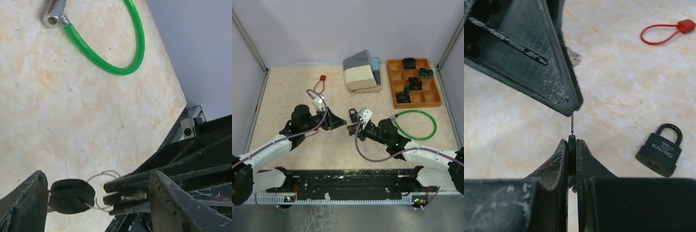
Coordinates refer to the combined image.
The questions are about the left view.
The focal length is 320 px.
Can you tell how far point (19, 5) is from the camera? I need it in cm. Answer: Approx. 38.0 cm.
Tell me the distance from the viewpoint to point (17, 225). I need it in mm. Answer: Approx. 92 mm.
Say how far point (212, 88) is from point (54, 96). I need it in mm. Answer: Approx. 482 mm.
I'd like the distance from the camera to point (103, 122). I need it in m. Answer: Approx. 0.464 m.
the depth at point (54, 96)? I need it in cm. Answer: Approx. 39.3 cm.
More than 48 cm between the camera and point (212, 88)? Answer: Yes.
